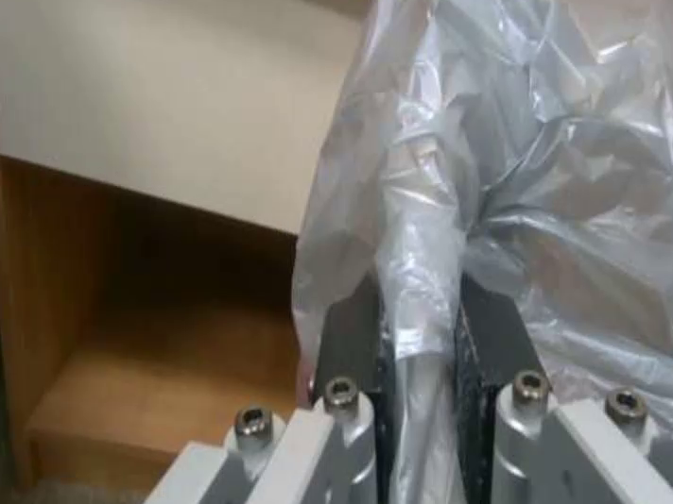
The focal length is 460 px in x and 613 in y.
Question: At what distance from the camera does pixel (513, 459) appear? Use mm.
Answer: Around 90 millimetres

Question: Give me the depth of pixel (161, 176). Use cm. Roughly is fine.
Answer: Around 36 centimetres

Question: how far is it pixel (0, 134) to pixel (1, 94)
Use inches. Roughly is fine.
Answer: Around 1 inch

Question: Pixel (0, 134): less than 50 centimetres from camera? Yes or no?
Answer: Yes

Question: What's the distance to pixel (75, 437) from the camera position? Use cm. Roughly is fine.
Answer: Around 47 centimetres

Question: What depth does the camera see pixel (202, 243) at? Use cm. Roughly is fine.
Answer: Around 72 centimetres

